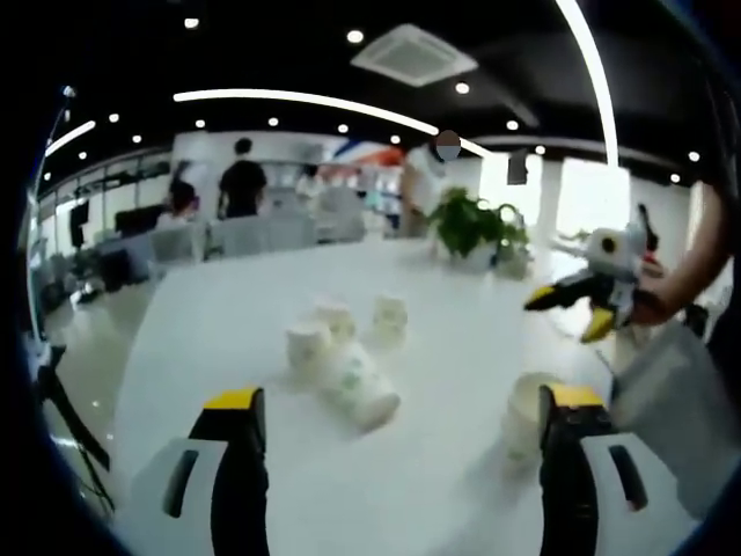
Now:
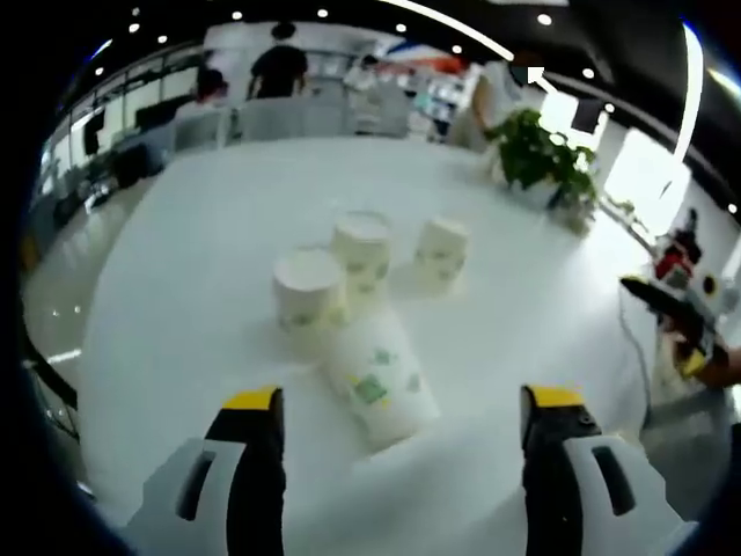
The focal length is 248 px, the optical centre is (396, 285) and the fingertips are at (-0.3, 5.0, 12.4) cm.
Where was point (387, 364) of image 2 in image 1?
[359, 365]
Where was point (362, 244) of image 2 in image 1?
[336, 313]
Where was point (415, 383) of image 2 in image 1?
[377, 377]
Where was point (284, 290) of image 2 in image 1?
[294, 336]
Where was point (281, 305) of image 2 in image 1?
[292, 345]
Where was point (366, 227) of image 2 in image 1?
[335, 303]
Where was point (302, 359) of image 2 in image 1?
[307, 388]
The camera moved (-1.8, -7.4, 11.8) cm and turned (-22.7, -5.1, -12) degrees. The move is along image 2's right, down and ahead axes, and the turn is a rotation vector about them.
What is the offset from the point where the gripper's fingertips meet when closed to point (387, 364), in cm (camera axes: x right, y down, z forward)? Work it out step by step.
Match in image 1: (359, 365)
Lens distortion: small
Without the rotation = (359, 365) rotated by (22.7, 5.1, 12) degrees = (378, 258)
Parallax in y = 258 − 364 = -106 px
Pixels from centre = 258 − 285 = -27 px
Depth = (focal length × move down − pixels from centre × move ahead) ÷ parallax = (248 × (-7.4) − (-27) × 11.8) ÷ (-106) = (-1835.2 − (-318.6)) ÷ (-106) = -1516.6 ÷ (-106) = 14.3 cm
Right of the camera ≈ -0.6 cm
Down from the camera ≈ 4.7 cm
Offset = (right, down, depth) − fingertips = (-0.6, 4.7, 14.3) − (-0.3, 5.0, 12.4) = (-0.3, -0.3, 1.9) cm
If I closed now, would that point be between the fingertips? no
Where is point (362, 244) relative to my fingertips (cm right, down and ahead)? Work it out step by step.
Match in image 1: (336, 313)
Lens distortion: small
Without the rotation = (336, 313) rotated by (22.7, 5.1, 12) degrees = (363, 202)
Parallax in y = 202 − 244 = -42 px
Pixels from centre = 202 − 285 = -83 px
Depth = (focal length × move down − pixels from centre × move ahead) ÷ parallax = (248 × (-7.4) − (-83) × 11.8) ÷ (-42) = (-1835.2 − (-979.4)) ÷ (-42) = -855.8 ÷ (-42) = 20.4 cm
Right of the camera = (x − centre x) × depth ÷ focal length = (362 − 396) × 20.4 ÷ 248 = -2.8 cm
Down from the camera = (y − centre y) × depth ÷ focal length = (244 − 285) × 20.4 ÷ 248 = -3.4 cm
Offset = (right, down, depth) − fingertips = (-2.8, -3.4, 20.4) − (-0.3, 5.0, 12.4) = (-2.5, -8.4, 8.0) cm
If I closed now, would that point be between the fingertips? no
